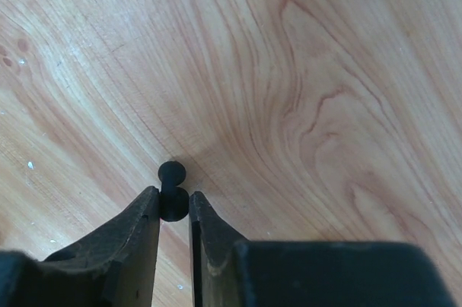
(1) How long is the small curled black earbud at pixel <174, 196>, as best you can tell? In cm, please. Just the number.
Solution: 2.7
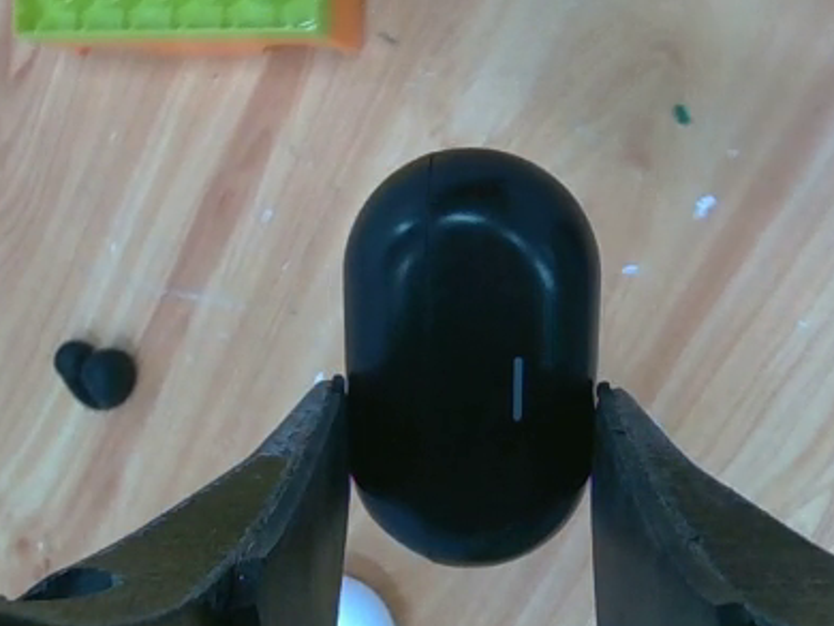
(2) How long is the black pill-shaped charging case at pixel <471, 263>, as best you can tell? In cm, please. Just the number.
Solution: 6.3
